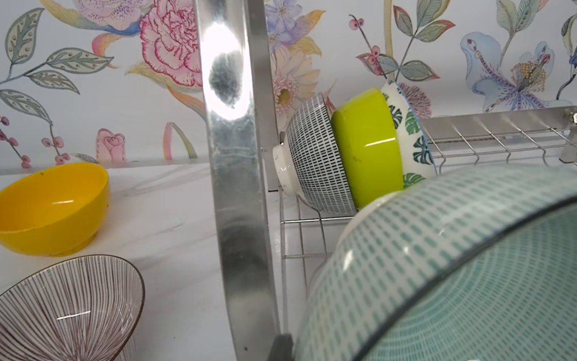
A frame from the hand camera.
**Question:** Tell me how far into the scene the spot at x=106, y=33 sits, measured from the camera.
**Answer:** Around 462 mm.

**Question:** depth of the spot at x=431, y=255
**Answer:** The camera is 59 mm from the spot at x=431, y=255.

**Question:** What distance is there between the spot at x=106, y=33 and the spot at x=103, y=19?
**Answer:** I get 16 mm.

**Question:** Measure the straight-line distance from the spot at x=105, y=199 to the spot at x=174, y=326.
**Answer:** Around 155 mm.

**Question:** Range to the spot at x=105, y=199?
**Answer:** It's about 368 mm away.

